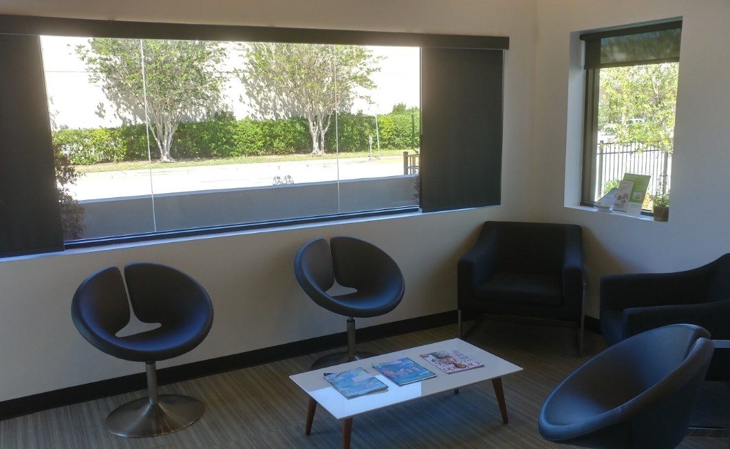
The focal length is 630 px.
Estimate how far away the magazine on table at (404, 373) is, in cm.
359.8
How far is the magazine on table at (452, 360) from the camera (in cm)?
373.8
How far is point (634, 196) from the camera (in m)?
4.945
